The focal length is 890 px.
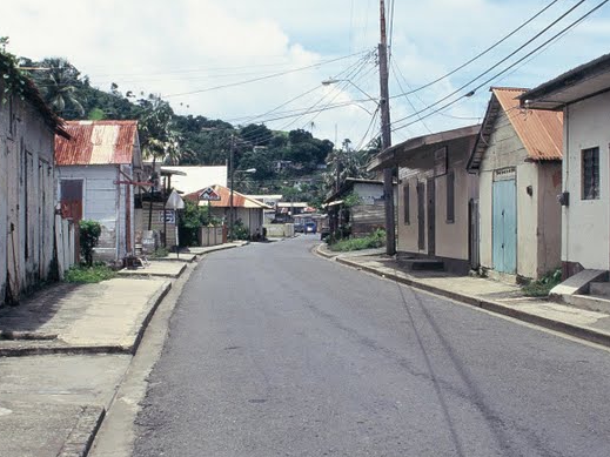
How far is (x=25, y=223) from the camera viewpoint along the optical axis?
16.3 metres

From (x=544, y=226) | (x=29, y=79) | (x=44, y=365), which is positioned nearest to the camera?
(x=44, y=365)

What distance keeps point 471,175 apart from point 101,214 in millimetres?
13840

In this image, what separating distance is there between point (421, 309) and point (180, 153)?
62.1 m

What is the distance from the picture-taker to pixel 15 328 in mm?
11518

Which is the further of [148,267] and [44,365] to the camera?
[148,267]

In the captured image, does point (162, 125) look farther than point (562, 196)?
Yes

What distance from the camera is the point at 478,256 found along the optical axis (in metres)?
22.8

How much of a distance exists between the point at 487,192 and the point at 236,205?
4955 cm

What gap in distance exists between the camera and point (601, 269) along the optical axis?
51.6ft

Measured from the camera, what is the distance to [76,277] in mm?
20663

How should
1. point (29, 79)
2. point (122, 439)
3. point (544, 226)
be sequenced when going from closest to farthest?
point (122, 439) → point (29, 79) → point (544, 226)

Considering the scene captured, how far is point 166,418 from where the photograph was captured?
718 centimetres

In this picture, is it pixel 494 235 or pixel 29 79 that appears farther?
pixel 494 235

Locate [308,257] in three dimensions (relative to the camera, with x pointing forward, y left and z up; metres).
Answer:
(37.94, -0.14, -1.26)

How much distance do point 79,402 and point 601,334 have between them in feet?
23.4

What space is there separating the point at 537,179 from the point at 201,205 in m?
43.2

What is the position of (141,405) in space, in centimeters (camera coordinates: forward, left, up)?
(779, 144, -157)

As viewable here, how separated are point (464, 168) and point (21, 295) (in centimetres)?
1269

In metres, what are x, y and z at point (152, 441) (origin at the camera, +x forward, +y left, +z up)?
(6.52, 1.13, -1.57)

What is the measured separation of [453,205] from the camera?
24.9 metres

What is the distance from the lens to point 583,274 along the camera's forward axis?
1598cm

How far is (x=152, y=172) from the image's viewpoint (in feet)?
138
